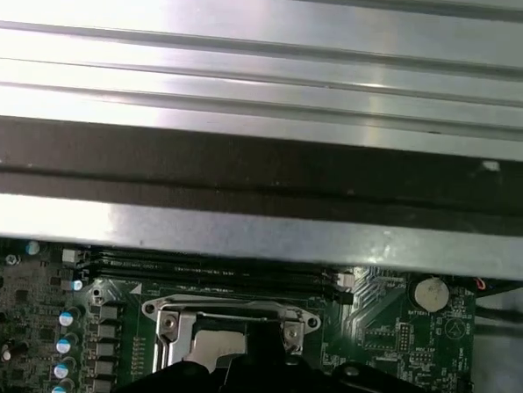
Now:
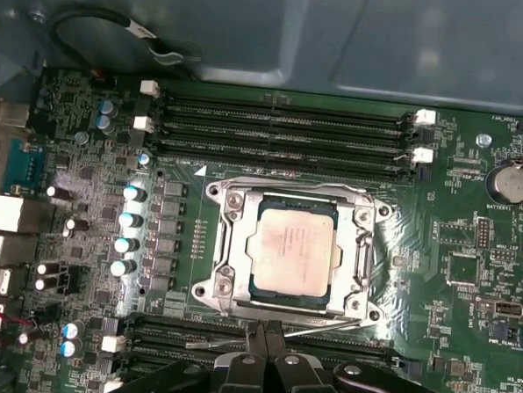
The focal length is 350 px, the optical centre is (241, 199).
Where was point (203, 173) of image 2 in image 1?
[138, 291]
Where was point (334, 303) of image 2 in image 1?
out of view
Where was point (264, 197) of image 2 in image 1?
[197, 318]
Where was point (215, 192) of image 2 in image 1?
[151, 310]
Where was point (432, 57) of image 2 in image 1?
hidden
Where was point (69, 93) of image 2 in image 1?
out of view
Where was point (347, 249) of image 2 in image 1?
hidden
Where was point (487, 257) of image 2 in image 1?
[407, 359]
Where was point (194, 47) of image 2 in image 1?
hidden
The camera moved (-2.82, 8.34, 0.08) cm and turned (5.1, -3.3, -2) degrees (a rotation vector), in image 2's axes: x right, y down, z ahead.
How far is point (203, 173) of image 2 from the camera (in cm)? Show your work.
Same point in image 1: (138, 291)
Lens distortion: small
Corrected for the turn = (138, 291) rotated by (-5.1, 3.3, 2) degrees = (153, 320)
Shift in y = 320 - 173 = 147 px
Pixels from centre = 320 - 199 = 121 px
Depth = (focal length × move down - pixels from centre × move ahead) / shift = (350 × 8.34 - 121 × 0.08) / 147 = (2919 - 9.68) / 147 = 2909.32 / 147 = 19.8 cm
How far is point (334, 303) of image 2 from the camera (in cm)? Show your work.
Same point in image 1: out of view, so can't triangulate
Estimated depth ≈ 17.9 cm
